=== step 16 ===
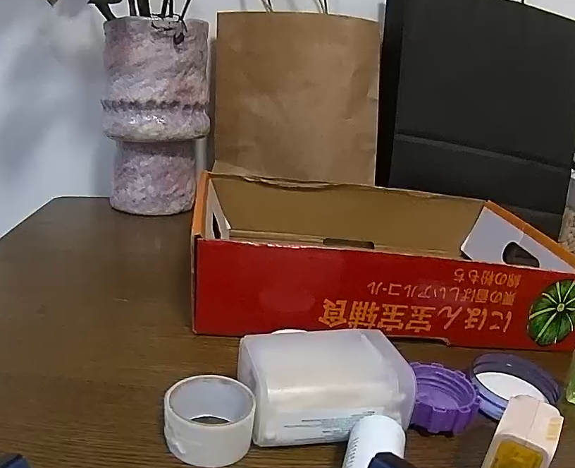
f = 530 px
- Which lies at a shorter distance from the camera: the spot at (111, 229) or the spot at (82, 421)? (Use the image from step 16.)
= spot at (82, 421)
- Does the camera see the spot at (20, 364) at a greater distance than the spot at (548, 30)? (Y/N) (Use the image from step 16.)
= N.
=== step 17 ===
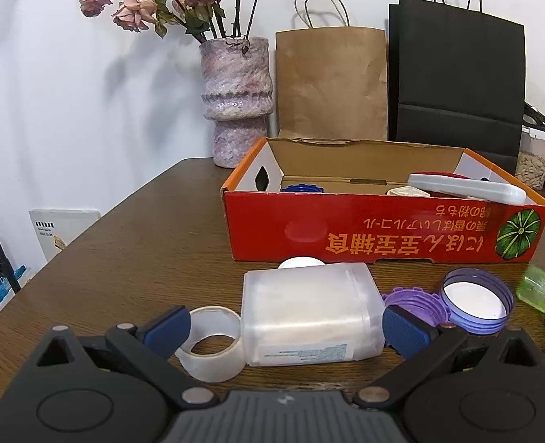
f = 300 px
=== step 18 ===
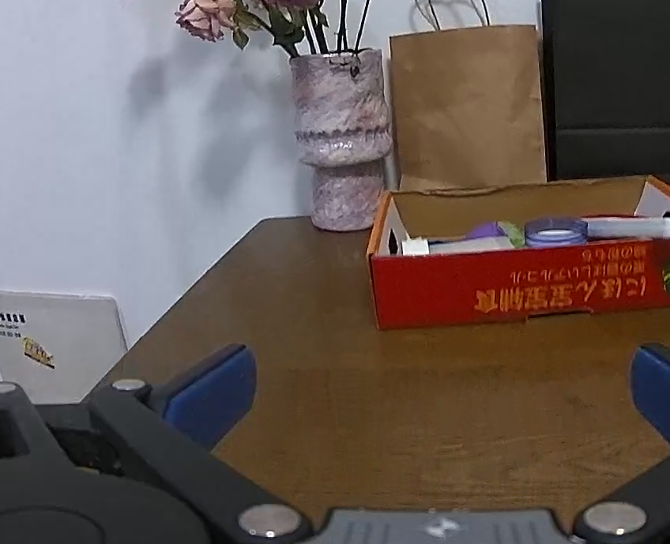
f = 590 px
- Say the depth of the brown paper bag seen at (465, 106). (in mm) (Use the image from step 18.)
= 744
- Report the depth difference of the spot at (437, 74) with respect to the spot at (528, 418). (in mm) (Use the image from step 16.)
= 360
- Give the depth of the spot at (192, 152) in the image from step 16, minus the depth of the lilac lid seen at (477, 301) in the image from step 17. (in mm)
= 438
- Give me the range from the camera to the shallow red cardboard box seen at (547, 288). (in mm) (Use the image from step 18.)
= 478
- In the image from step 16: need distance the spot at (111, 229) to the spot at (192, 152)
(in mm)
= 143
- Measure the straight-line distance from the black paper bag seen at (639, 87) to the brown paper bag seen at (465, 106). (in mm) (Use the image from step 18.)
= 232
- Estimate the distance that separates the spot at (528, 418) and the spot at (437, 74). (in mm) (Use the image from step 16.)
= 458
